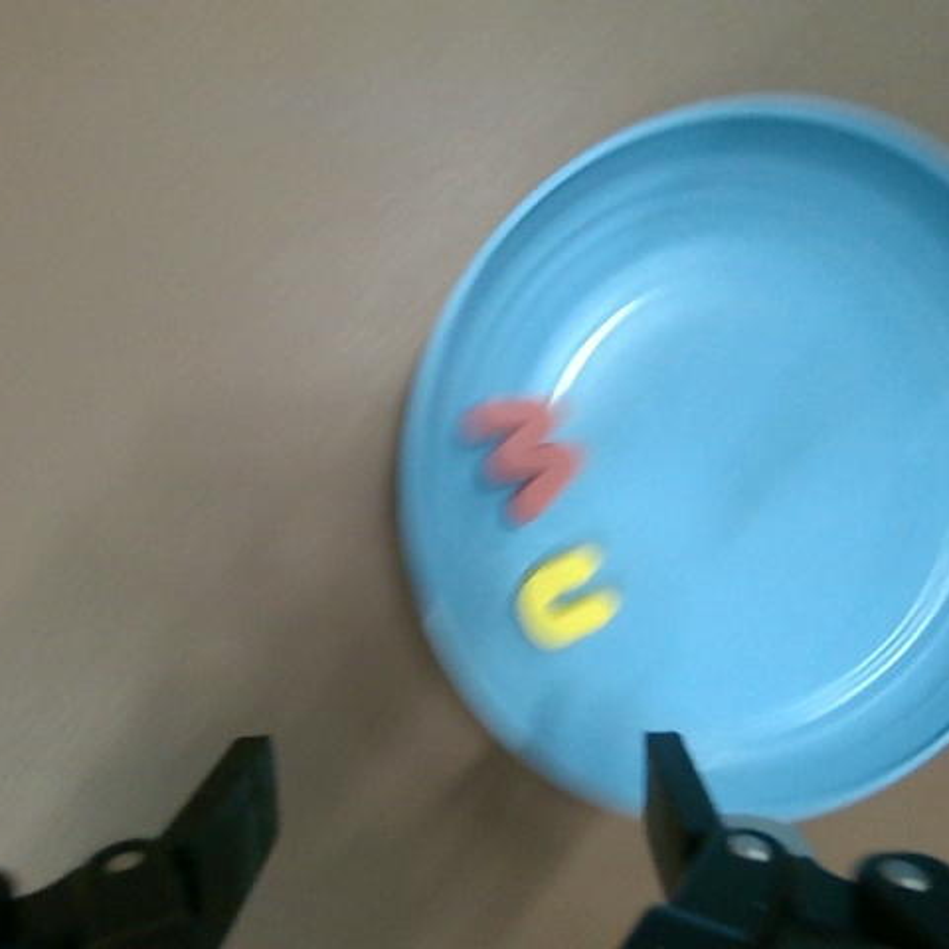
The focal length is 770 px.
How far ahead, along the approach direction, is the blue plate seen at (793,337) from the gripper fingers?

7.3 centimetres.

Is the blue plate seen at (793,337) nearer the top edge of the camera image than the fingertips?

Yes.

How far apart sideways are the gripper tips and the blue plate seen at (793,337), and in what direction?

9.5 centimetres to the right.

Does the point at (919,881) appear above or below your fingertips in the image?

Below.

